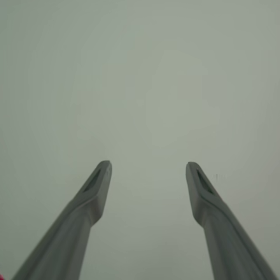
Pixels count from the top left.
distance from camera to point (271,11): 487 mm
point (91,211) depth from viewpoint: 75 mm
point (277,38) depth (from camera): 482 mm
camera depth of point (266,194): 476 mm
lens-to-point (234,106) distance: 509 mm
3D dist point (141,159) to point (271,11): 531 mm
point (141,159) depth (from camera): 575 mm
depth reading for point (194,62): 543 mm
